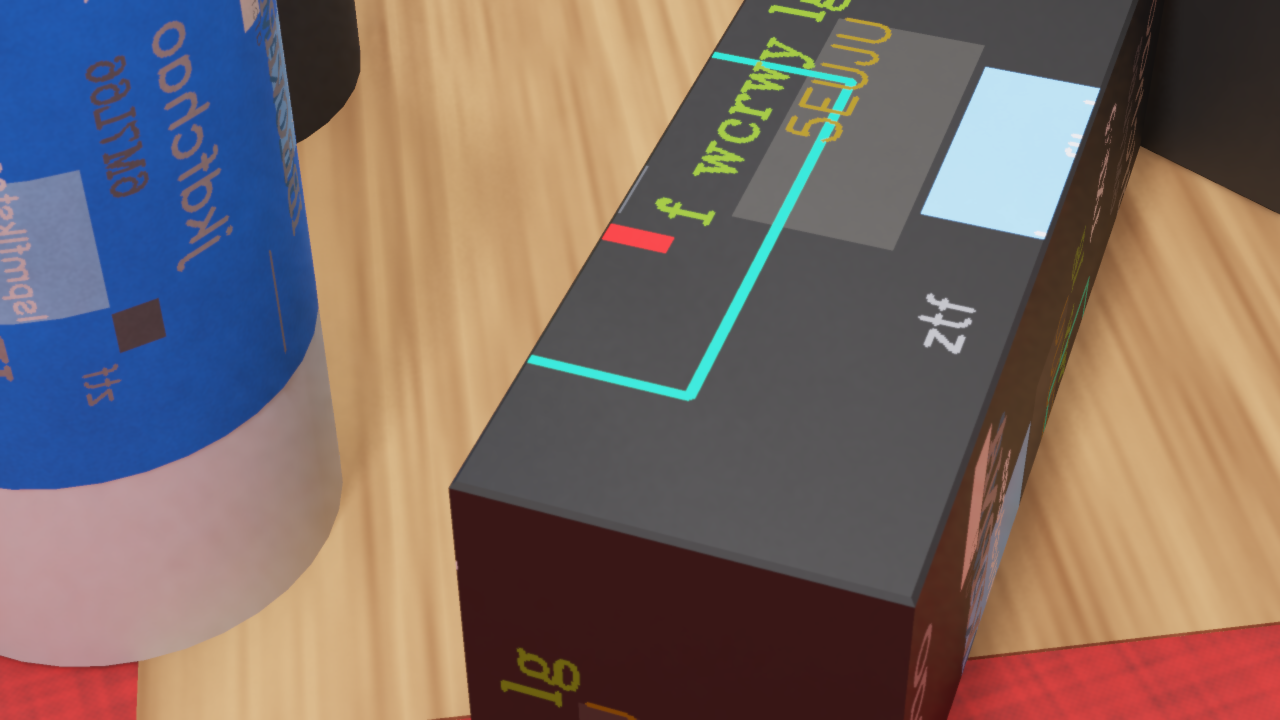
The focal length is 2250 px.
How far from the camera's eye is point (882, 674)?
291mm

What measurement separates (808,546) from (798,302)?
0.049 metres

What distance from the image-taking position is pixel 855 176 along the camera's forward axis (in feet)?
1.137

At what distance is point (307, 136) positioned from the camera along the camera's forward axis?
0.466m

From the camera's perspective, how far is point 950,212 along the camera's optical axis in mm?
340

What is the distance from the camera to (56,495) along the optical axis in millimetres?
334

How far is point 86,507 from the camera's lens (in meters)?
0.337

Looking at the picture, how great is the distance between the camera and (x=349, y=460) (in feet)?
1.294

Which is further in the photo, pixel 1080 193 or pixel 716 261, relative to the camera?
pixel 1080 193

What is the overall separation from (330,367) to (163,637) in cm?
7.2

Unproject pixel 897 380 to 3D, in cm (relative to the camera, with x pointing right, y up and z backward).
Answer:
(3.6, -0.3, -31.2)

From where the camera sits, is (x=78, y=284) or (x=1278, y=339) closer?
(x=78, y=284)

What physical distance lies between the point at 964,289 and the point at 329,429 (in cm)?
11.2

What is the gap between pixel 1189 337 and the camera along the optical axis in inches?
16.37

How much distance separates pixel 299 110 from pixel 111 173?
6.37 inches

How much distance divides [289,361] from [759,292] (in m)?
0.076

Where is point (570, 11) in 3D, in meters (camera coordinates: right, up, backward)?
(-0.015, 0.078, -0.501)

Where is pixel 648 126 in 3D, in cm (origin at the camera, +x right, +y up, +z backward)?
(0.2, 4.9, -46.8)

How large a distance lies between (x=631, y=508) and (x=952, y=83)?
0.109 metres

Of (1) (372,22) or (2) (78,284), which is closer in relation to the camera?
(2) (78,284)

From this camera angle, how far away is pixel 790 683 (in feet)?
0.981

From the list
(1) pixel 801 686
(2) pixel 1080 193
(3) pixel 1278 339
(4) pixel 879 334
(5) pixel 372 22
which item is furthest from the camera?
(5) pixel 372 22

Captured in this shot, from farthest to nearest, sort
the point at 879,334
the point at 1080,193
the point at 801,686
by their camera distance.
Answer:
the point at 1080,193 > the point at 879,334 > the point at 801,686
